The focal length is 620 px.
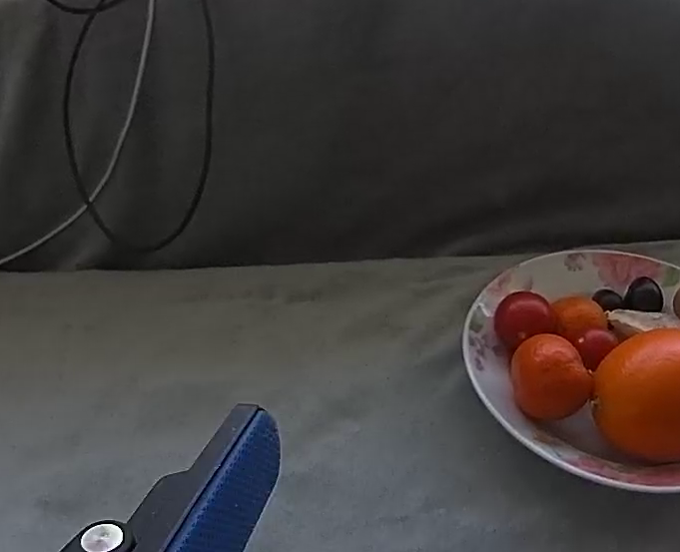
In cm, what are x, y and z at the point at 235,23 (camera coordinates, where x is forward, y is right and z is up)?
(33.9, -6.8, 14.6)

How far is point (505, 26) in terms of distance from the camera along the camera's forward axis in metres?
0.345

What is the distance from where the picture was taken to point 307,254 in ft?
1.426

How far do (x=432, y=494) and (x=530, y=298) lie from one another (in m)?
0.113

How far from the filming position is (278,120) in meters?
0.376

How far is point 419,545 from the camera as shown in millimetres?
245

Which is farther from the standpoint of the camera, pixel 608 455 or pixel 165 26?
pixel 165 26

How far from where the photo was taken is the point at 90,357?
0.344m

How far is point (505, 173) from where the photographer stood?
404 mm

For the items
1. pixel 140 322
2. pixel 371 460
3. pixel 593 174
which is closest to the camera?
pixel 371 460

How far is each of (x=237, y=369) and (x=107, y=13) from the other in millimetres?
222

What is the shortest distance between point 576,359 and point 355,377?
0.396 ft

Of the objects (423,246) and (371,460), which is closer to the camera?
(371,460)

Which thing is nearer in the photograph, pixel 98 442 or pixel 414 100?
pixel 98 442

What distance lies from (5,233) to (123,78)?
0.156 m

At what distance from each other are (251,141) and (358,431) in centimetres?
19.4

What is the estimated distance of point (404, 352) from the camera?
0.340 metres

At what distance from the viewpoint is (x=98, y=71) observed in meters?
0.349

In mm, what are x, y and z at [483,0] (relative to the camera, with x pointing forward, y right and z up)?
(335, 81, 166)

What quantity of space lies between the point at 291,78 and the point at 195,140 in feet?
0.243

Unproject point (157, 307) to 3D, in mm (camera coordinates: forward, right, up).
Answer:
(378, -117, -21)

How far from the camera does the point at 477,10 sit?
339 millimetres

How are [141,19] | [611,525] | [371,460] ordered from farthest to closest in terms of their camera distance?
[141,19]
[371,460]
[611,525]
